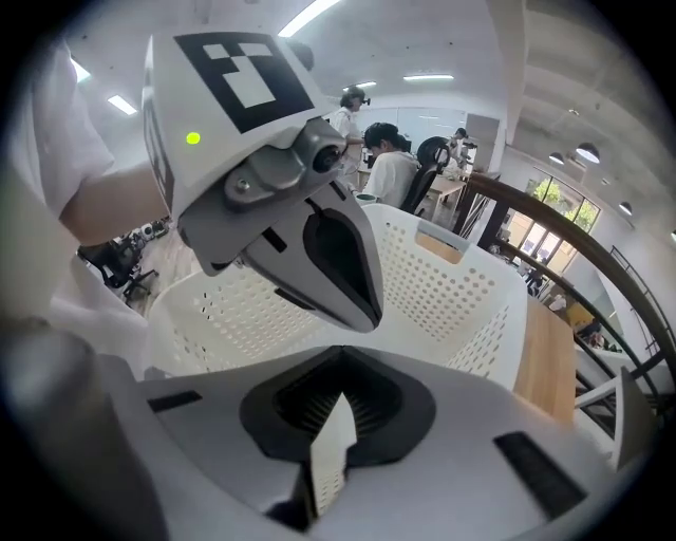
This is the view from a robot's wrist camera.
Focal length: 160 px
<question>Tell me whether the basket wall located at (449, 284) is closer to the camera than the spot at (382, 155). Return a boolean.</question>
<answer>True</answer>
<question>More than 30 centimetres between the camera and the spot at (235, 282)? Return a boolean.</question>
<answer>False</answer>
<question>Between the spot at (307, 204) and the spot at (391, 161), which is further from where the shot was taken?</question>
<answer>spot at (391, 161)</answer>
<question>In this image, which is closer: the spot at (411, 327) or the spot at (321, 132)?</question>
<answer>spot at (321, 132)</answer>
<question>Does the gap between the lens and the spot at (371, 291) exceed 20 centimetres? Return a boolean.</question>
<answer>False</answer>
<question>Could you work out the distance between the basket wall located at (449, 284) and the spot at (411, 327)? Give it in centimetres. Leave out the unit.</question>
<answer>13.3</answer>
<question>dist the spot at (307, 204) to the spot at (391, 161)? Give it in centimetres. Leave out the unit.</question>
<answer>90.1</answer>
